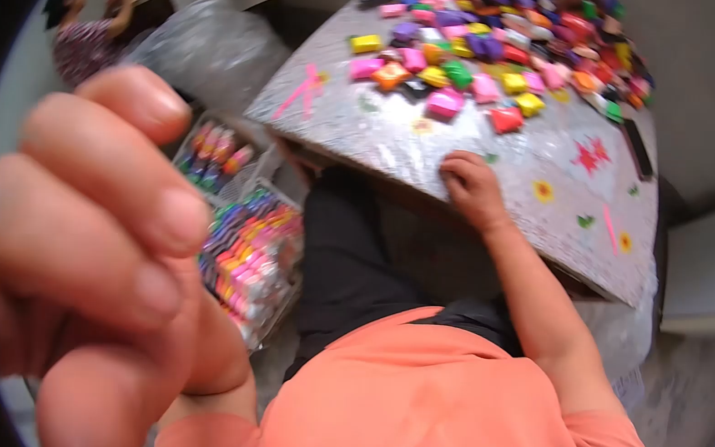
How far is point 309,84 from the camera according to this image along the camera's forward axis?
0.518m

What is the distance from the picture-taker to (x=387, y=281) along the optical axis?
0.490 m

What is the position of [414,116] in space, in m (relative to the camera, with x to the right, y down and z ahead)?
(0.099, -0.195, 0.475)

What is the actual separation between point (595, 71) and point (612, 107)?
109mm

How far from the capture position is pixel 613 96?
0.454 meters

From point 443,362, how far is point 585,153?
0.519m

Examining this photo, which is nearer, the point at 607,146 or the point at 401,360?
the point at 401,360

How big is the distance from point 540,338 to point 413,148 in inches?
13.91

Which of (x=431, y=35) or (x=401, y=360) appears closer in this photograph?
(x=401, y=360)

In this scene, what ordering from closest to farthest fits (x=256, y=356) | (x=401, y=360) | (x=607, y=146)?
(x=401, y=360) → (x=607, y=146) → (x=256, y=356)

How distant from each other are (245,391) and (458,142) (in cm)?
48.0

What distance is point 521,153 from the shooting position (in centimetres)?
43.6

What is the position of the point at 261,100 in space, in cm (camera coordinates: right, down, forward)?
(-20.9, -25.7, 52.8)

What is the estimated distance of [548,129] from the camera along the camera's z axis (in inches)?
17.67

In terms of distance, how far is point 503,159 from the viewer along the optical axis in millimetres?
435

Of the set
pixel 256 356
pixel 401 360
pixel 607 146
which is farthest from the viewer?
pixel 256 356

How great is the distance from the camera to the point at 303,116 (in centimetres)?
50.3

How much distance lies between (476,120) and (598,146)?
31.1 centimetres

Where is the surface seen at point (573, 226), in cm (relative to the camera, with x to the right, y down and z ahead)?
(39.0, 0.2, 40.0)

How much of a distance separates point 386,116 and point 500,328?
1.312 feet

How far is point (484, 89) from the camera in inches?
17.91

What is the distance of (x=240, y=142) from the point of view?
1.190 metres
